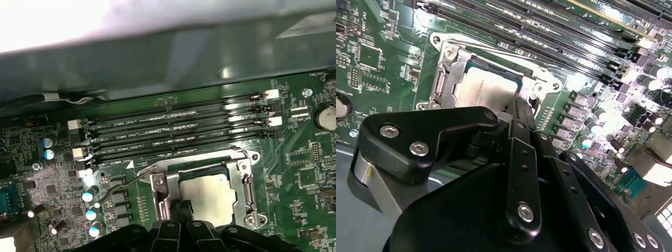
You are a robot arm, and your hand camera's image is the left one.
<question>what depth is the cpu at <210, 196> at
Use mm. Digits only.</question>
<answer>167</answer>
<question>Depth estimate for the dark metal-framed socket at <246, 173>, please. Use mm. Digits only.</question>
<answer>170</answer>
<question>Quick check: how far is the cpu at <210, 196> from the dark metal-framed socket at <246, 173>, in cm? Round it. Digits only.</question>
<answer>3</answer>
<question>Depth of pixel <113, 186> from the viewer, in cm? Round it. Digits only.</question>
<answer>17</answer>
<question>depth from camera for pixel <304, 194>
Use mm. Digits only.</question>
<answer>181</answer>
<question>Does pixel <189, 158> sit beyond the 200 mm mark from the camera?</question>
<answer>No</answer>
